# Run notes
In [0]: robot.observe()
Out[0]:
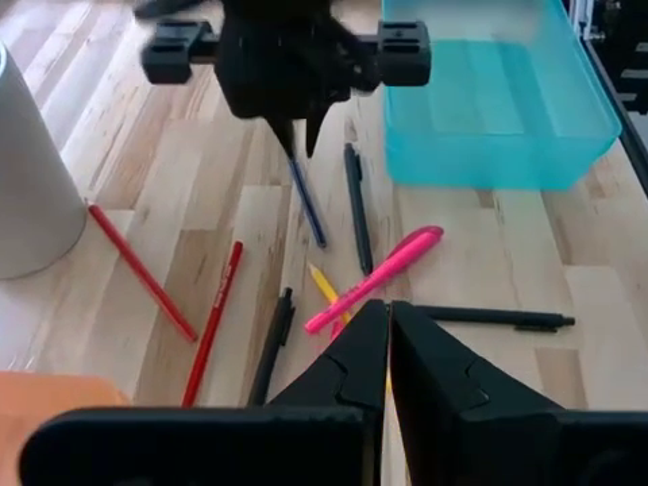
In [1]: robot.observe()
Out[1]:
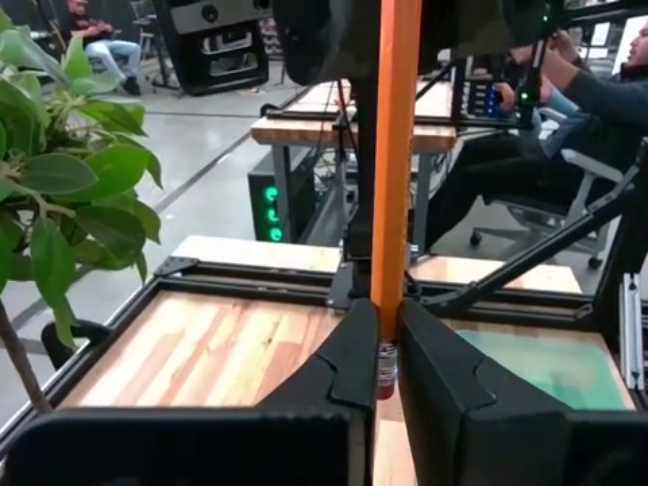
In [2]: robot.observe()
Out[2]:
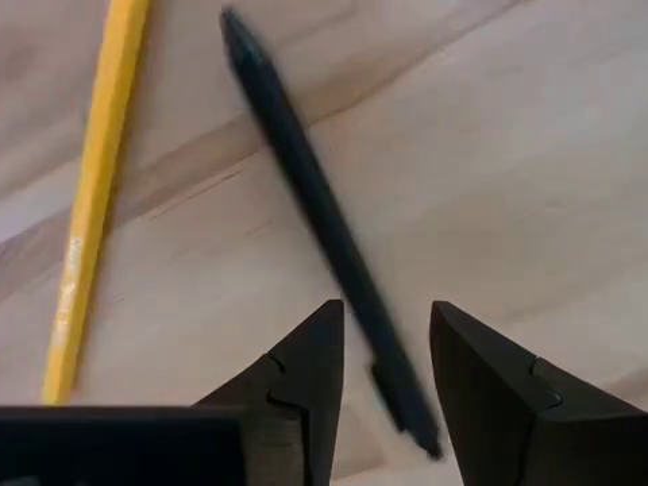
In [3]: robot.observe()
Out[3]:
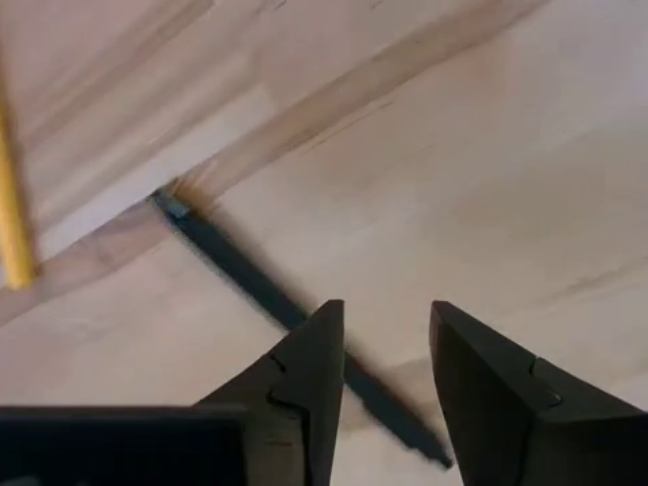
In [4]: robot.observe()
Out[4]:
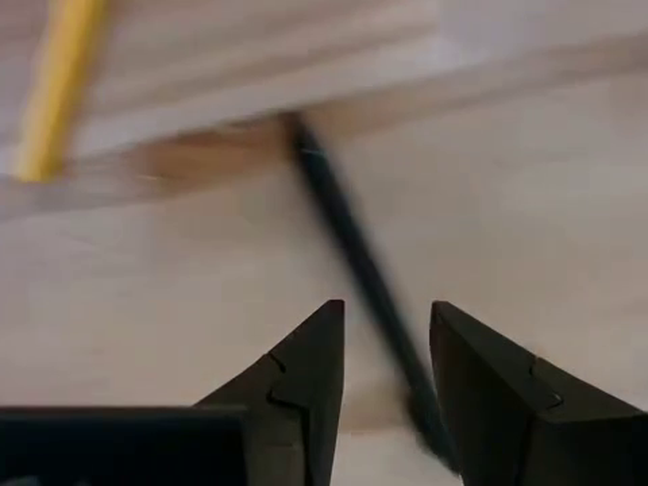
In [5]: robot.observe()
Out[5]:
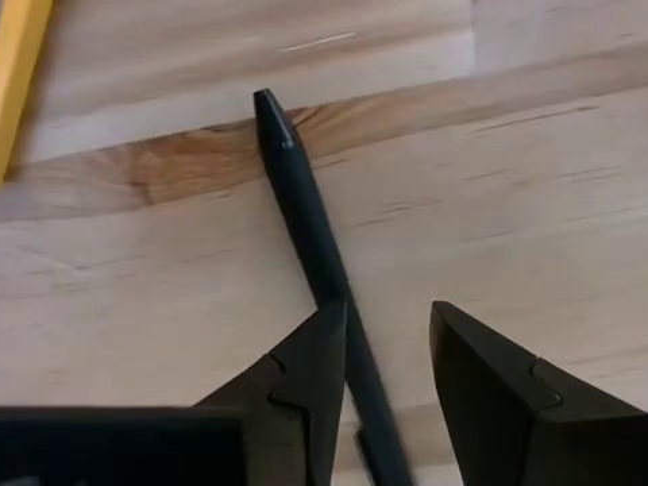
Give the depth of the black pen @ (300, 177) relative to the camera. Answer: approximately 10.2 cm
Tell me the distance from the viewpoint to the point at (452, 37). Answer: approximately 9.2 cm
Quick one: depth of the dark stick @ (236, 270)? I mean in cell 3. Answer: approximately 14.4 cm
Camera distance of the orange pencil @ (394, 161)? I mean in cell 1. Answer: approximately 8.9 cm
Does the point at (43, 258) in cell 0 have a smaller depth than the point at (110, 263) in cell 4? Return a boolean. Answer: false
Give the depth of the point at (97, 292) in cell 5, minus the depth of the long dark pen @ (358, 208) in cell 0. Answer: -25.0 cm
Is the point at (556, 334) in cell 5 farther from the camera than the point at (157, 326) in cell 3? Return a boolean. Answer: false
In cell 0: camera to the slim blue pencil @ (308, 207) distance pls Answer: approximately 37.3 cm
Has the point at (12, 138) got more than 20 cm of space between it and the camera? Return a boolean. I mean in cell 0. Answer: true
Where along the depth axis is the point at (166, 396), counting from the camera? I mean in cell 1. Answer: approximately 58.0 cm
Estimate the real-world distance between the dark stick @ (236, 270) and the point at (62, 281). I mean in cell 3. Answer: approximately 6.8 cm
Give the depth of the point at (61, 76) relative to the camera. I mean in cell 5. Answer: approximately 9.7 cm
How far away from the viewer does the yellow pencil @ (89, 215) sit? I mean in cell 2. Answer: approximately 11.5 cm
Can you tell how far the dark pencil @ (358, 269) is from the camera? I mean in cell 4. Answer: approximately 13.4 cm
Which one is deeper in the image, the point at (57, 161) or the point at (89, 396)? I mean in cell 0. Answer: the point at (57, 161)
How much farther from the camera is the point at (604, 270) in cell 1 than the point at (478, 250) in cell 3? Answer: 46.9 cm
